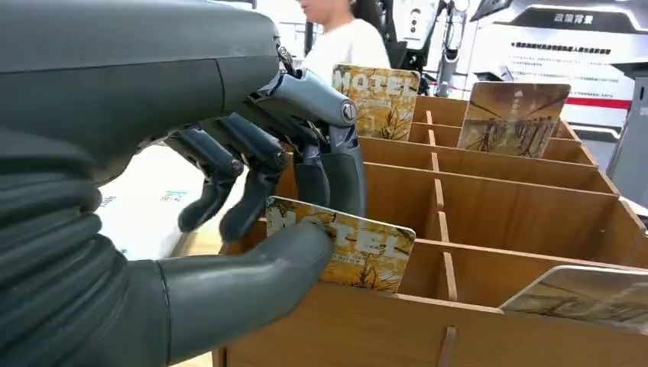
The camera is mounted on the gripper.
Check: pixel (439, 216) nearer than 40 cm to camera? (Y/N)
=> Y
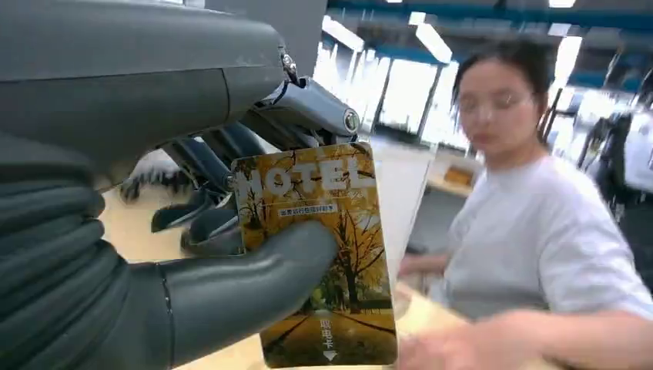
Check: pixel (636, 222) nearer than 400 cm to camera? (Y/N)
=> Y
